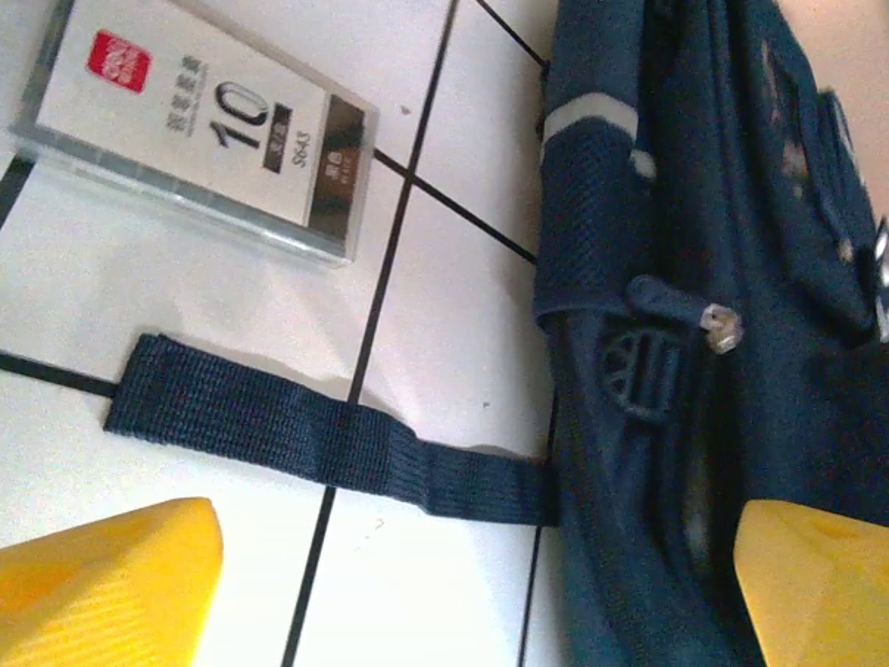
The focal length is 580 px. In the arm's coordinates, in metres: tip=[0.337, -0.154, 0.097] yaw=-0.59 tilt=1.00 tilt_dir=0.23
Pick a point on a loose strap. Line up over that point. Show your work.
Loose strap: pixel (326, 438)
Where the gripper would land: (234, 492)
Offset right in the picture: about 0.024 m
Offset up in the picture: about 0.014 m
Picture right, in the arm's axes = (cos(yaw), sin(yaw)) = (cos(-0.59), sin(-0.59)) = (0.831, -0.556)
Picture up, in the arm's axes = (-sin(yaw), cos(yaw)) = (0.556, 0.831)
Move = offset right * picture right + offset up * picture up = 0.024 * (0.831, -0.556) + 0.014 * (0.556, 0.831) = (0.028, -0.002) m
Goal = tip + move = (0.337, -0.154) + (0.028, -0.002) = (0.365, -0.156) m
Length of the move = sqrt(0.028^2 + (-0.002)^2) = 0.028 m
Lined up before the move (within 0.02 m)? 0.028 >= 0.02, so no
